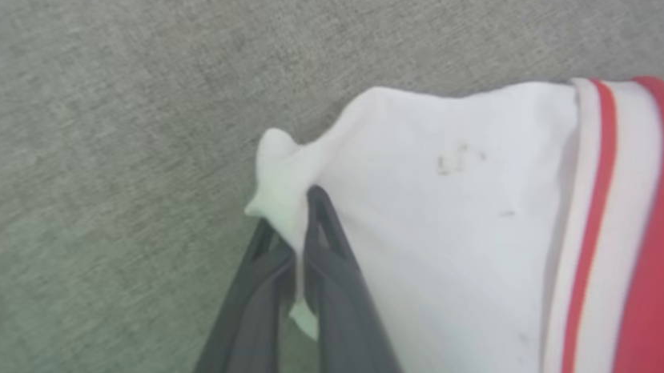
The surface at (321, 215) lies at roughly 9 cm from the camera.
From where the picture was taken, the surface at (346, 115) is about 10 cm away.
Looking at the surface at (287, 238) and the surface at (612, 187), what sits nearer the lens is the surface at (287, 238).
